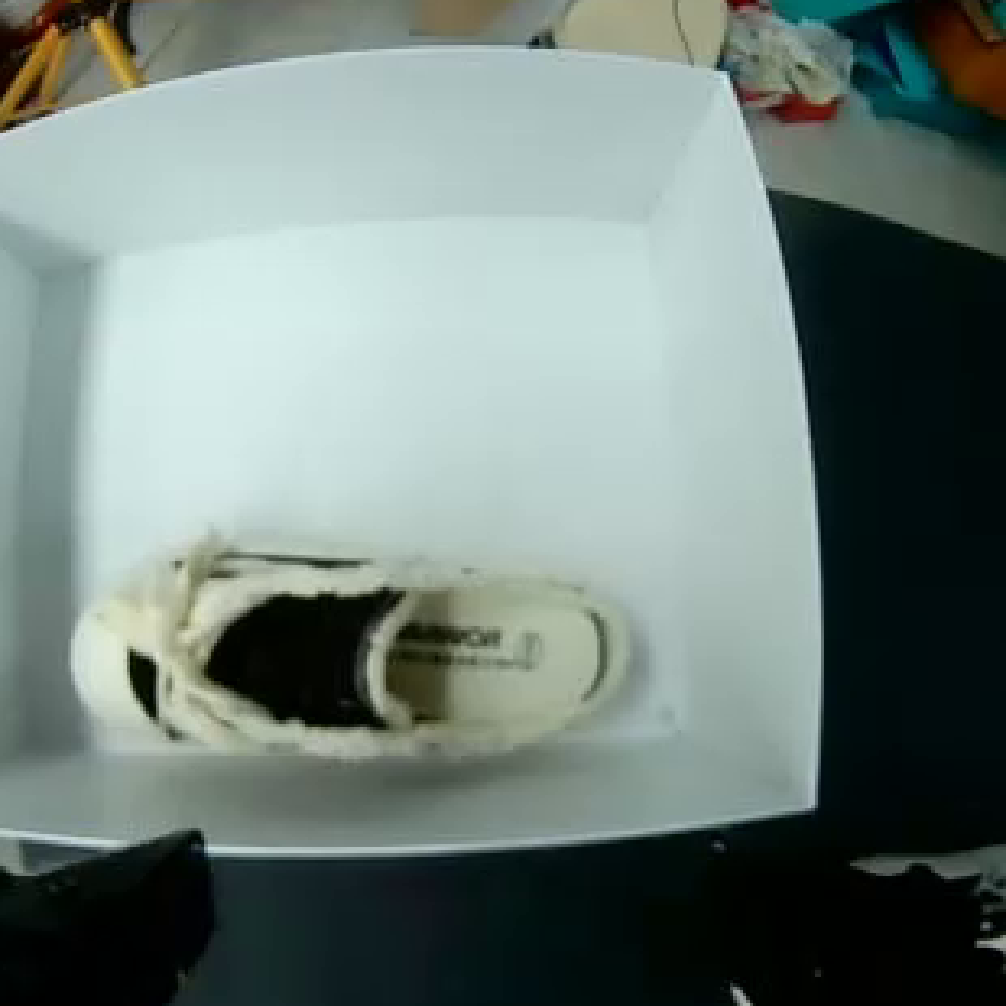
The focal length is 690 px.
Which side of the image would the shoe at (287,653) move toward on its way to the white box at (446,303), the left or the right? right
In the picture, would the insole at (481,653) be moved right or left to get to the shoe at (287,653)? left
In this photo, which way must the shoe at (287,653) travel vertically to reach the white box at (446,303): up or down? up
Is the shoe at (287,653) too wide to fit in the gripper, which opens to 5.1 cm? Return a boolean. true
Is the white box at (446,303) located up or down from the insole at (481,653), as seen in the picture? up
